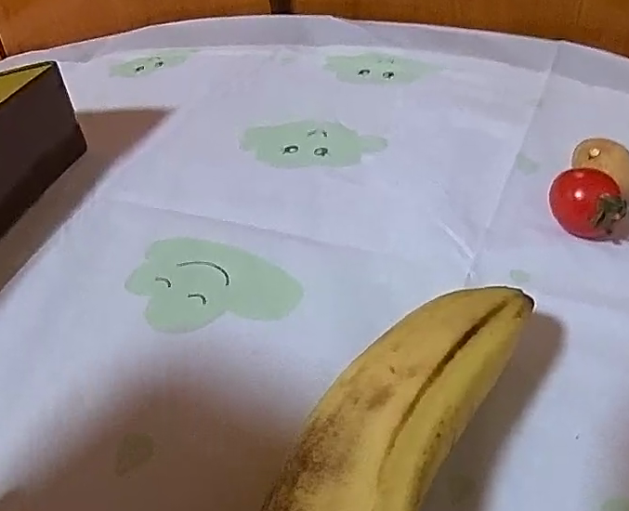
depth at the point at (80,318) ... 19 cm.
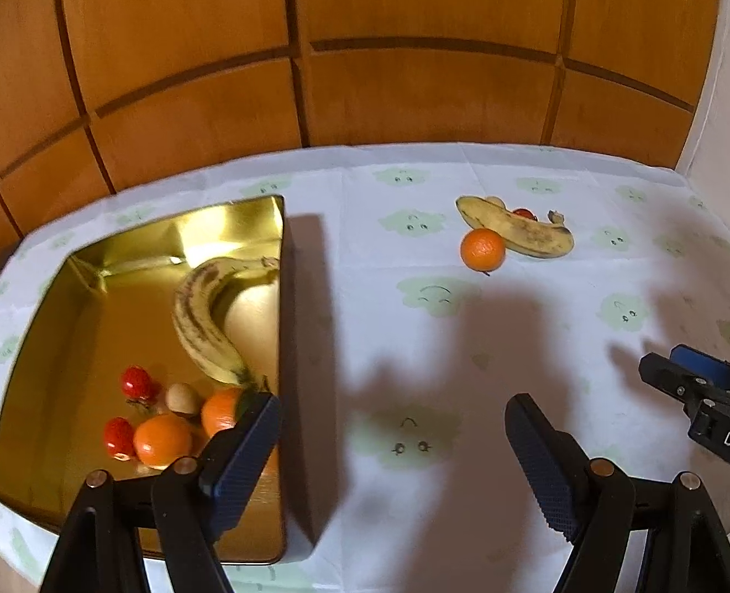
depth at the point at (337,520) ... 16 cm.
